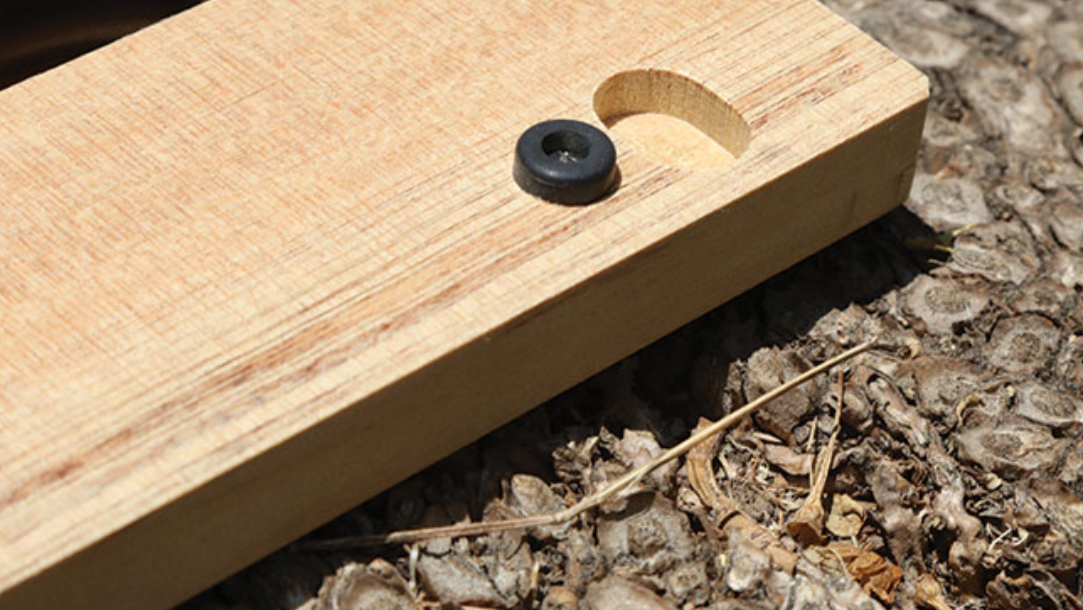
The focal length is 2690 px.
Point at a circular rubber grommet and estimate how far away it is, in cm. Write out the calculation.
Pixel: (565, 162)
Edge pixels: (514, 157), (615, 167)
Size in the image = √((615 - 514)² + (167 - 157)²) = 101 px
Real size ≈ 1.1 cm
Depth = focal length × real size / size in the image = 2690 × 1.1 / 101 = 29.3 cm
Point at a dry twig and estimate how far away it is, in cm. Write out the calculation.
Pixel: (597, 494)
Edge pixels: (298, 545), (869, 347)
Size in the image = √((869 - 298)² + (545 - 347)²) = 604 px
Real size ≈ 7.0 cm
Depth = focal length × real size / size in the image = 2690 × 7.0 / 604 = 31.2 cm
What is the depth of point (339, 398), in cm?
28.0
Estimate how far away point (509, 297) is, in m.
0.29
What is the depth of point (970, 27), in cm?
38.9
